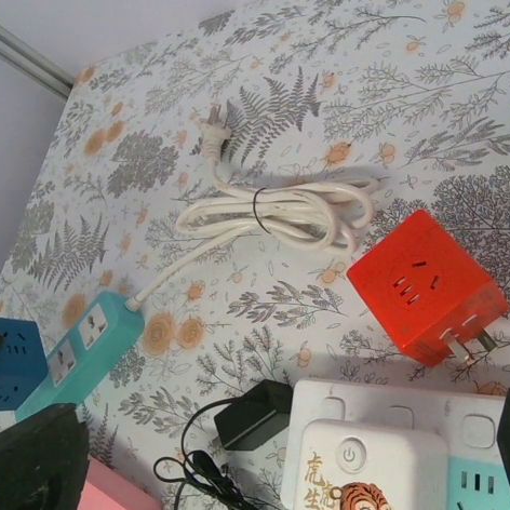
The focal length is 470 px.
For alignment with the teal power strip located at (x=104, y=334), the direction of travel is left.
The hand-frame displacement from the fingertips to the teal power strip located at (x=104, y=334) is 181 mm left, 168 mm down and 277 mm forward.
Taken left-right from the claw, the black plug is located 31 mm left.
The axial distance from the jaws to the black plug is 157 mm.
